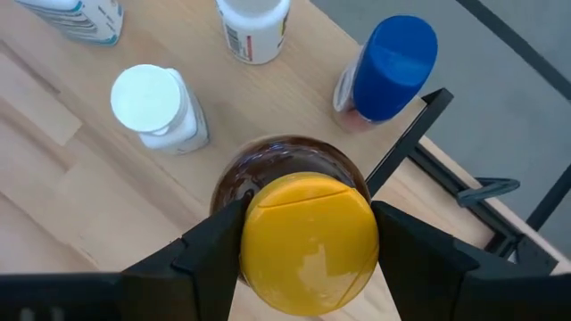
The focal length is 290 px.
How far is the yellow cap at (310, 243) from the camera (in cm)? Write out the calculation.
Actual span ≈ 4.5 cm
Opposite edges: (242, 243), (377, 243)
Span in the image = 377 − 242 = 135 px
Depth = focal length × actual span ÷ span in the image = 290 × 4.5 ÷ 135 = 9.7 cm
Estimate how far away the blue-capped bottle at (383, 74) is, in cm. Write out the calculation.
Actual span ≈ 4.2 cm
Opposite edges: (359, 56), (413, 96)
Span in the image = √((413 − 359)² + (96 − 56)²) = 67 px
Depth = focal length × actual span ÷ span in the image = 290 × 4.2 ÷ 67 = 18.2 cm
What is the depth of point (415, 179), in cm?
40.9
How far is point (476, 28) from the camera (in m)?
1.302
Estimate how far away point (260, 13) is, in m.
0.179
